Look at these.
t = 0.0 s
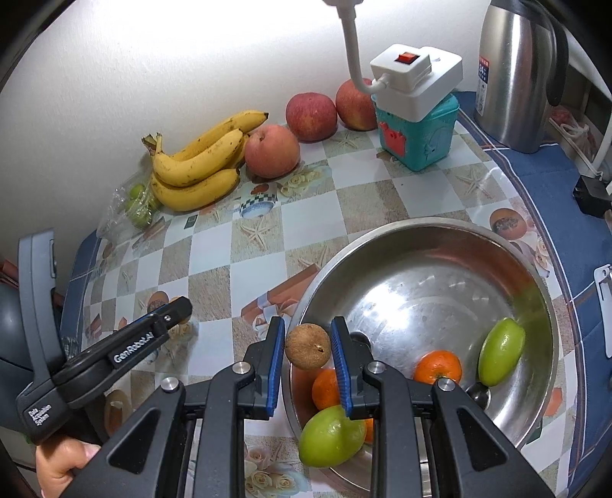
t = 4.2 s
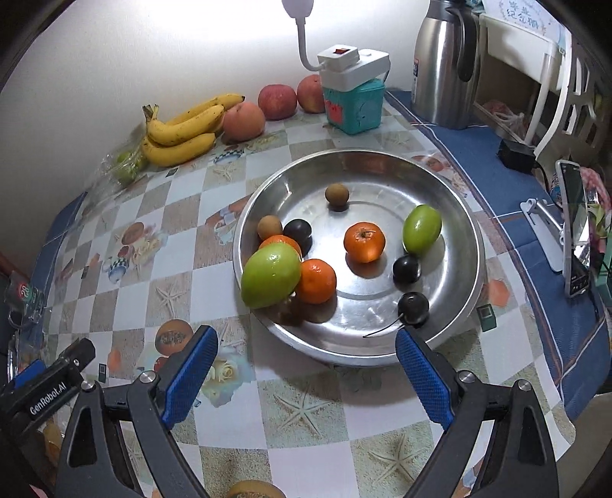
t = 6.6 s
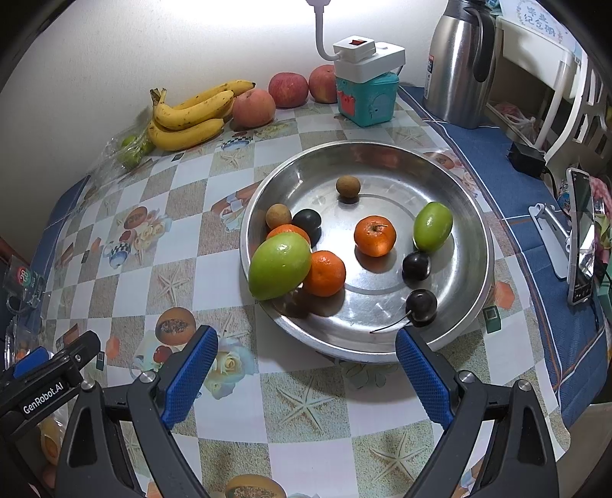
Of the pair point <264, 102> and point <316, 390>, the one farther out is point <264, 102>.
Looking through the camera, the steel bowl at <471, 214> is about nineteen centimetres away.
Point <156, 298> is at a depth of twenty-two centimetres.
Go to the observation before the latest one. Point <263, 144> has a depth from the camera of thirty-four centimetres.
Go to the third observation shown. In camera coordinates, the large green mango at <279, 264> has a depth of fifteen centimetres.
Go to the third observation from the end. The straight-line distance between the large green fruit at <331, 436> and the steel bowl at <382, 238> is fifteen centimetres.
